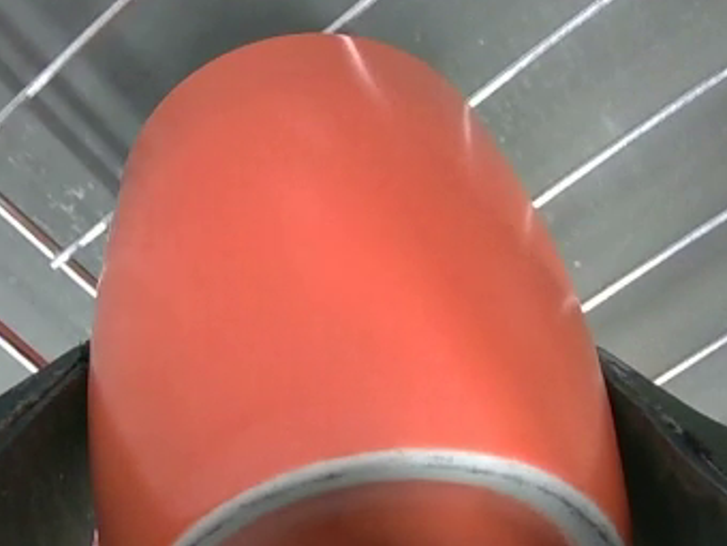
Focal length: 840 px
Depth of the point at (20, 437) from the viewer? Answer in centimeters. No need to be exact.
About 10 centimeters

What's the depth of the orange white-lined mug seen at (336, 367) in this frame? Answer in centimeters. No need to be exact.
About 9 centimeters

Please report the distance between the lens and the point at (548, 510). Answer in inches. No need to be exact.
About 4 inches

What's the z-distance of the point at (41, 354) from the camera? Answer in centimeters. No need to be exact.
About 22 centimeters

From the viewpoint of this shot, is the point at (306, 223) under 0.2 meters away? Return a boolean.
True

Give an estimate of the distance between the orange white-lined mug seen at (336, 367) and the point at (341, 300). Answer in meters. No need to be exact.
About 0.01 meters

